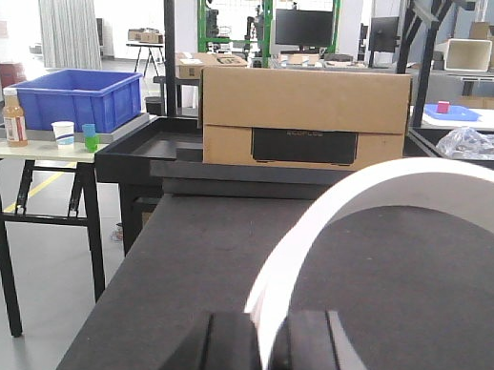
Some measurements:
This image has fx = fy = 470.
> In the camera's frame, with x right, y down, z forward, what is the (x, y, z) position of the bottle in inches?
(-31.9, -12.3, 62.3)
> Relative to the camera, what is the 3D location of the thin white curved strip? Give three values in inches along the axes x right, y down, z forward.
(3.2, -0.2, 6.9)
